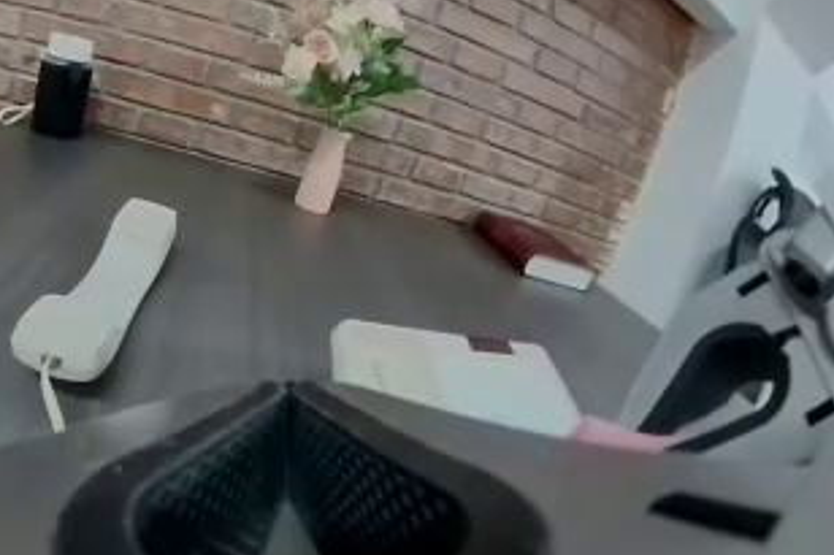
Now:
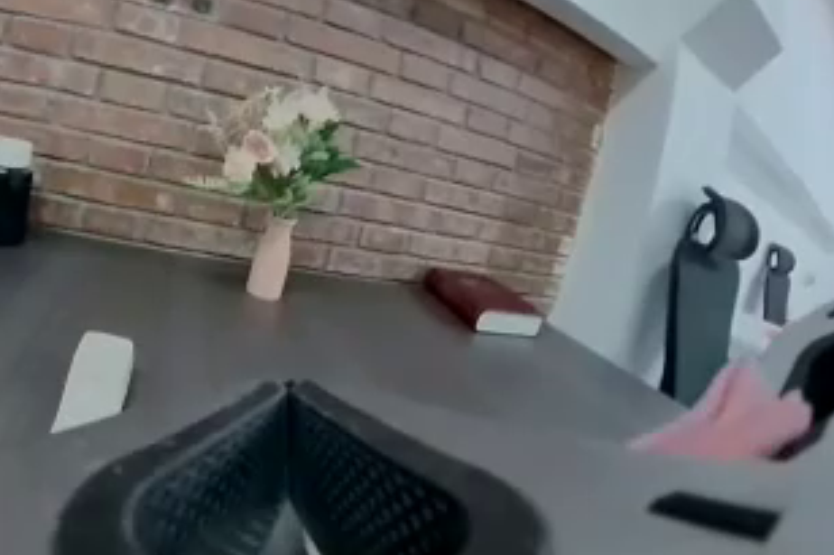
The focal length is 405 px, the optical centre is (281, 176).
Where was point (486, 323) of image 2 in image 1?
[535, 268]
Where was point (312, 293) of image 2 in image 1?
[360, 216]
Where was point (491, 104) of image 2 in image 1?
[562, 48]
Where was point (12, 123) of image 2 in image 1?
[75, 25]
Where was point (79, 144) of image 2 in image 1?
[140, 49]
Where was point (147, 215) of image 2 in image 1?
[202, 124]
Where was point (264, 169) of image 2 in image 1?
[323, 70]
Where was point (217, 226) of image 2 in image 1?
[271, 141]
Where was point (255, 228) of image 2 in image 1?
[308, 147]
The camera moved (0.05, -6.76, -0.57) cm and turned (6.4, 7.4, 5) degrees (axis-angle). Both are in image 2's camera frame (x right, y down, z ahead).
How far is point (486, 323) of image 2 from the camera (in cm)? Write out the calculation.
Match in image 1: (535, 268)
Lens distortion: too large to triangulate
Depth ~ 65.7 cm
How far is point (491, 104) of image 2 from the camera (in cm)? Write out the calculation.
Match in image 1: (562, 48)
Lens distortion: too large to triangulate
Depth ~ 85.2 cm
